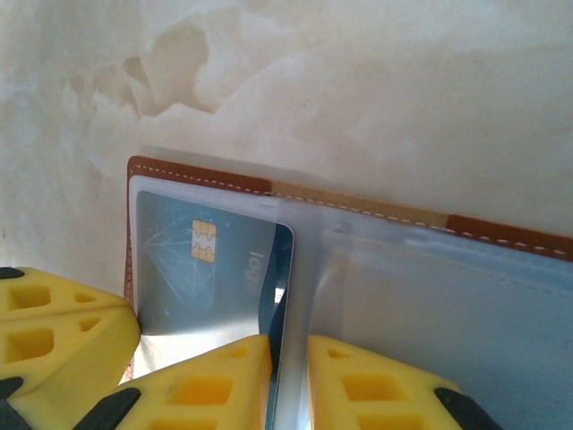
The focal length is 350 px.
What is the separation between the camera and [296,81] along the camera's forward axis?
3.52 inches

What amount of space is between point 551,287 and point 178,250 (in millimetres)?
90

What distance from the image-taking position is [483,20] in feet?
0.220

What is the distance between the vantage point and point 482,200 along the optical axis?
0.233 ft

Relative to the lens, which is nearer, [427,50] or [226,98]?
[427,50]

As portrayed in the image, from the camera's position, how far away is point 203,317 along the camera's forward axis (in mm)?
103

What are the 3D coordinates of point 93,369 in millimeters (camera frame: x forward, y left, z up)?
(97, 54, -42)

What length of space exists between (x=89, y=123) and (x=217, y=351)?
111mm

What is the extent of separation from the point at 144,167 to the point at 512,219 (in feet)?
0.361

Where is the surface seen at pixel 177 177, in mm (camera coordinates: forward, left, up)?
(115, 35, 13)

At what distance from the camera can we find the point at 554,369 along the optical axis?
68 millimetres

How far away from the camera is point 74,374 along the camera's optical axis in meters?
0.090

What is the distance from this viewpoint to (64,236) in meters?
0.162

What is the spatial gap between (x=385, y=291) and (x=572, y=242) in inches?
1.49

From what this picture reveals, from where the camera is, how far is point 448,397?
61mm

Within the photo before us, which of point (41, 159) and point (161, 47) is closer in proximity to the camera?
point (161, 47)

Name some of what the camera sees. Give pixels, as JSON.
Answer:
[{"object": "clear sleeve", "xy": [430, 296]}]

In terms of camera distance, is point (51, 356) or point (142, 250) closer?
point (51, 356)
